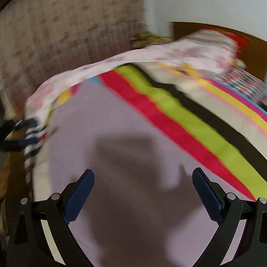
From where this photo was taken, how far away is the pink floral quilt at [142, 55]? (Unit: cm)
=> Approx. 96.9 cm.
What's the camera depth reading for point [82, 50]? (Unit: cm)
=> Approx. 137.4 cm.
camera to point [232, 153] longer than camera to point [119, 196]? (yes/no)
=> Yes.
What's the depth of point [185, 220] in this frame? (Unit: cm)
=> Approx. 11.2 cm.
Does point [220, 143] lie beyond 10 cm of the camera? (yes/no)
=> Yes.
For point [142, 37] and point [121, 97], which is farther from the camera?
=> Point [142, 37].
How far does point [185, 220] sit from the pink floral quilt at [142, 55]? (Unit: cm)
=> Approx. 116.6 cm.
